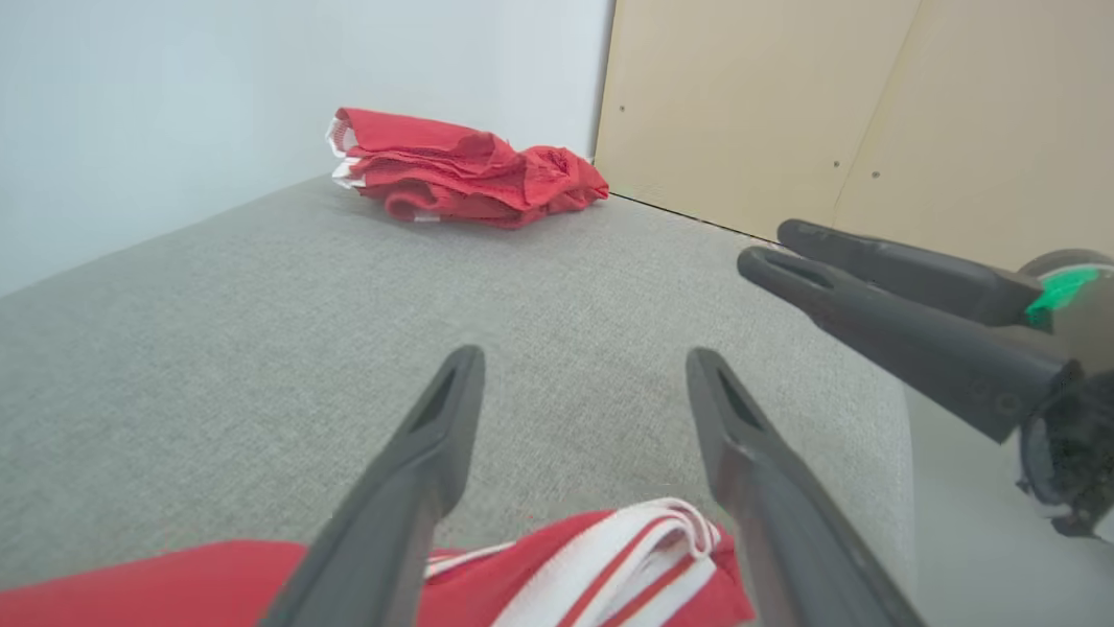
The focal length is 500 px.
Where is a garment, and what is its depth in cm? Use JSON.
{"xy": [434, 167], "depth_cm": 33.3}
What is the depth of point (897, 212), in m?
1.03
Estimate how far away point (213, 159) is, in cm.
49.5
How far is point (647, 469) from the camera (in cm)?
21.7
